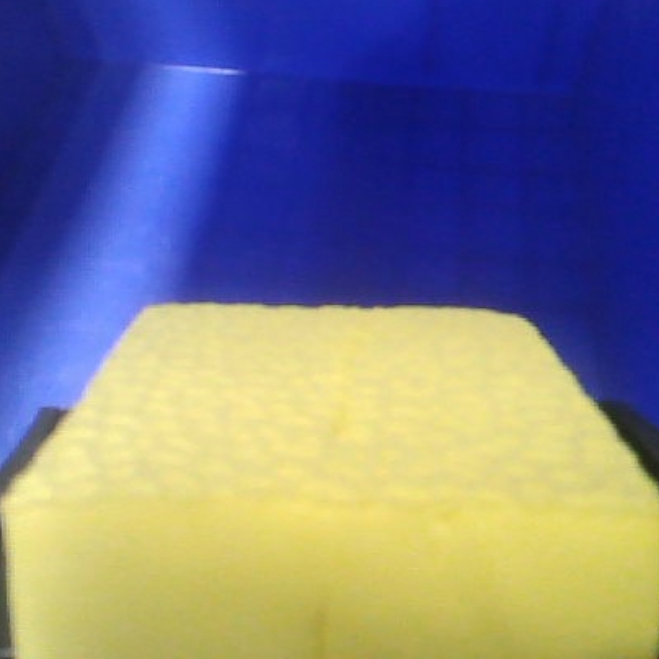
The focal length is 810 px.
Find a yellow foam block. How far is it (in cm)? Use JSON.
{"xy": [330, 480], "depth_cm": 7.3}
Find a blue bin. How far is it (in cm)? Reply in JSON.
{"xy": [346, 170], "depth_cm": 44.7}
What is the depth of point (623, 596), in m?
0.072
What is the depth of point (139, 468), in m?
0.074
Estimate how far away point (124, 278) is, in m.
0.397
